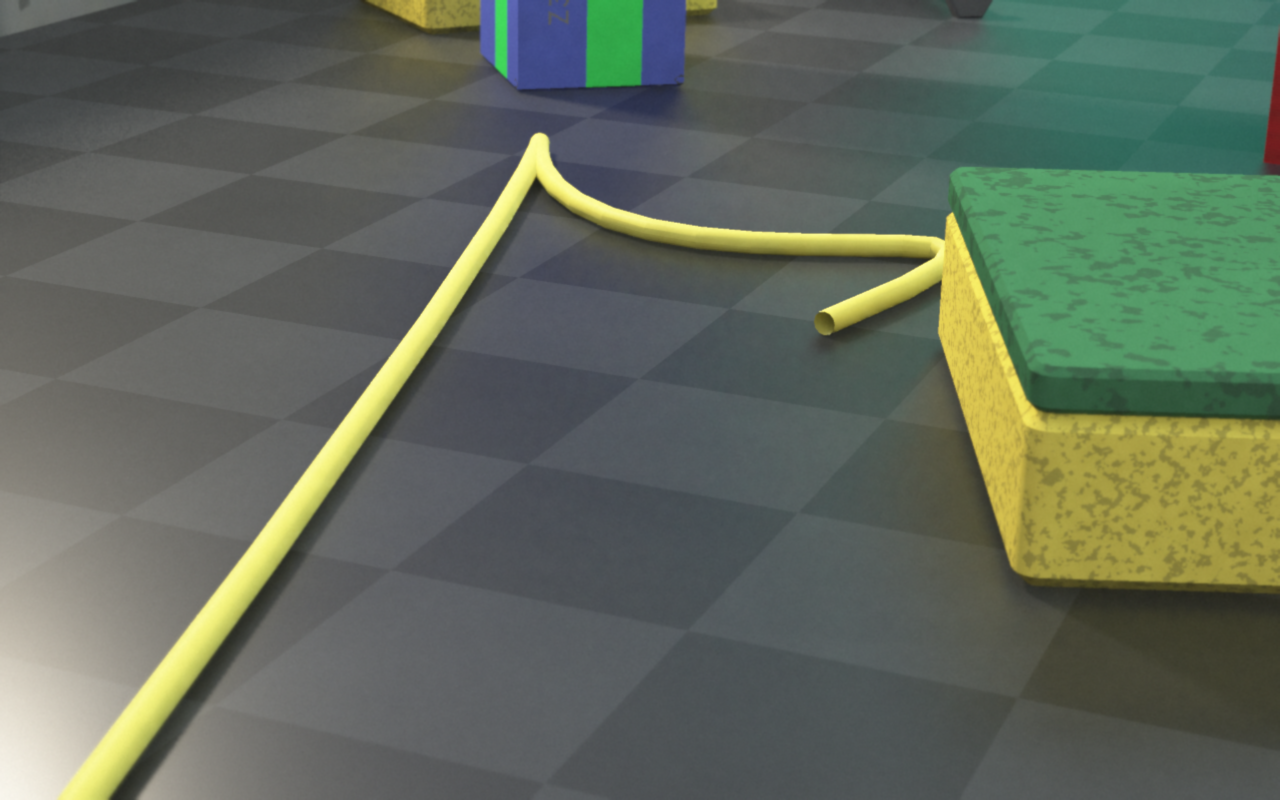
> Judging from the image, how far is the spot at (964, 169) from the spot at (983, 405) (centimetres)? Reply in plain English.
Roughly 6.1 centimeters in a straight line.
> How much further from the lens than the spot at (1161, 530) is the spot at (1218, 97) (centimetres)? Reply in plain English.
Around 27.7 centimeters, I think.
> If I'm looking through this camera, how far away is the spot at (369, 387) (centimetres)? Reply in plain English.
Close to 33.3 centimeters.
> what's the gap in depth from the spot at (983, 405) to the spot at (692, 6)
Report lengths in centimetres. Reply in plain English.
About 32.4 centimeters further away.
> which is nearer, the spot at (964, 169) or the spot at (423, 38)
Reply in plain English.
The spot at (964, 169) is nearer the lens.
